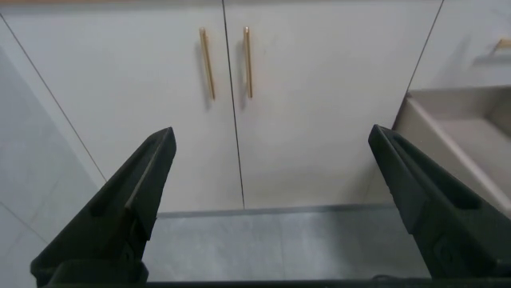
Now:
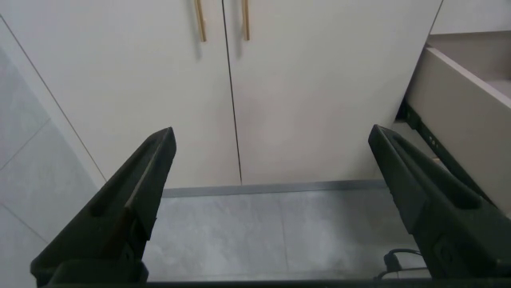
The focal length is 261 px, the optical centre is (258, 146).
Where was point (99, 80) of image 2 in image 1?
[120, 125]
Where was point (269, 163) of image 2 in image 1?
[269, 190]
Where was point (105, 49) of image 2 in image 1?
[127, 102]
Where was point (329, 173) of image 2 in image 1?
[324, 198]
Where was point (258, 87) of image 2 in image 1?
[259, 130]
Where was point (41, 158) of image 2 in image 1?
[69, 191]
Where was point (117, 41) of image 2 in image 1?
[137, 96]
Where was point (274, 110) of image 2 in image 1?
[273, 148]
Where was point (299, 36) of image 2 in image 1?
[295, 91]
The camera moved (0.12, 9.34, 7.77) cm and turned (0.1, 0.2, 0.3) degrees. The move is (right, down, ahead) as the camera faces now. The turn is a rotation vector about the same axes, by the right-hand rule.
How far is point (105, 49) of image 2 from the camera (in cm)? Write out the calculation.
Match in image 1: (127, 102)
Lens distortion: small
Corrected for the turn = (127, 102) rotated by (-0.1, -0.2, -0.3) degrees = (126, 103)
Disparity in y = 103 - 49 = 54 px
Pixels from centre = 103 - 146 = -43 px
Depth = (focal length · move down - pixels from centre · move ahead) / disparity = (261 · 9.34 - (-43) · 7.77) / 54 = (2437.74 - (-334.11)) / 54 = 2771.85 / 54 = 51.3 cm
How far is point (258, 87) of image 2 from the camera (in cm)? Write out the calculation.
Match in image 1: (259, 130)
Lens distortion: small
Corrected for the turn = (259, 130) rotated by (-0.1, -0.2, -0.3) degrees = (258, 130)
Disparity in y = 130 - 87 = 43 px
Pixels from centre = 130 - 146 = -16 px
Depth = (focal length · move down - pixels from centre · move ahead) / disparity = (261 · 9.34 - (-16) · 7.77) / 43 = (2437.74 - (-124.32)) / 43 = 2562.06 / 43 = 59.6 cm
